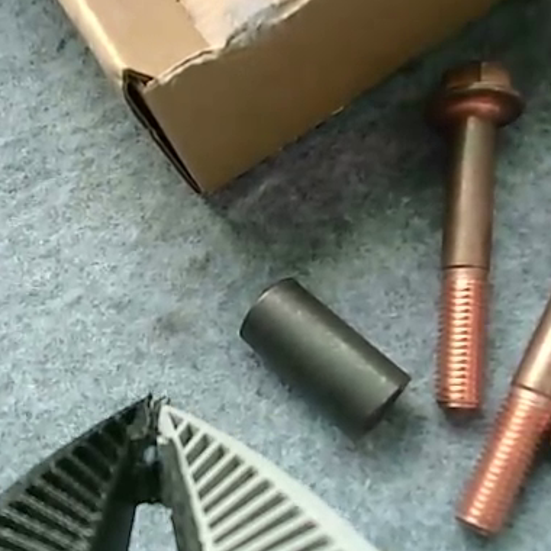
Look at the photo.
Operator: Camera-to-sleeve range? Tell me briefly.
Robot: Estimated at 13.5 centimetres.
Operator: How much jaw opening does the sleeve require? Answer in a sentence.
Robot: I'd say 1.7 centimetres.
Operator: how long is the sleeve
Tell me briefly.
Robot: 3.5 centimetres or so.
